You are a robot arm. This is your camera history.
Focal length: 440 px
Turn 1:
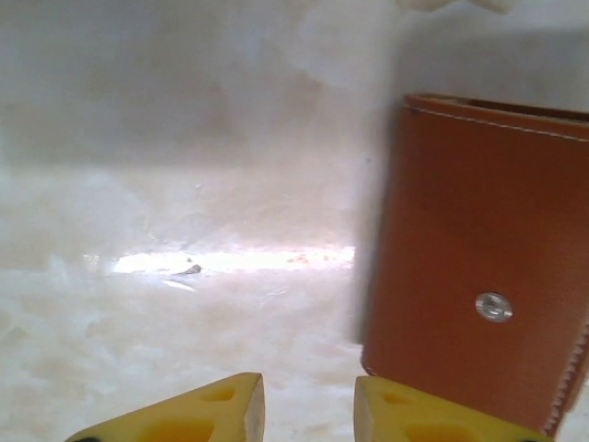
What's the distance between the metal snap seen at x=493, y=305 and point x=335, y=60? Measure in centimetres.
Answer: It comes to 8.7 cm.
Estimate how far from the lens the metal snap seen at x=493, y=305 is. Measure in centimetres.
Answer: 12.2 cm from the camera.
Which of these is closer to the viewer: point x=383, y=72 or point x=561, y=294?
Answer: I'd say point x=561, y=294.
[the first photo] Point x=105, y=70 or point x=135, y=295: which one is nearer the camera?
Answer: The nearer one is point x=105, y=70.
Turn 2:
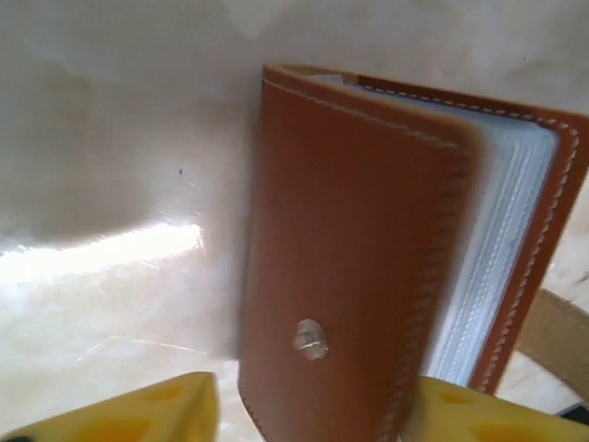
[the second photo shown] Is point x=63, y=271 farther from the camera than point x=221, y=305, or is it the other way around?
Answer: It would be point x=221, y=305.
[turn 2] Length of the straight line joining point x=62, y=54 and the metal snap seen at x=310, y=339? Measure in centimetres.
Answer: About 8.6 cm, straight-line.
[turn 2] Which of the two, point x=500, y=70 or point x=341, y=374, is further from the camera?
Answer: Point x=500, y=70, it's more distant.
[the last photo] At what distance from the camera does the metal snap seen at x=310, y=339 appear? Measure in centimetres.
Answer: Maybe 10.3 cm.
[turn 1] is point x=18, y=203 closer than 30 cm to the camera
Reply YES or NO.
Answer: YES
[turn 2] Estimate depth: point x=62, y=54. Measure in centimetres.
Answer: Estimated at 9.8 cm.
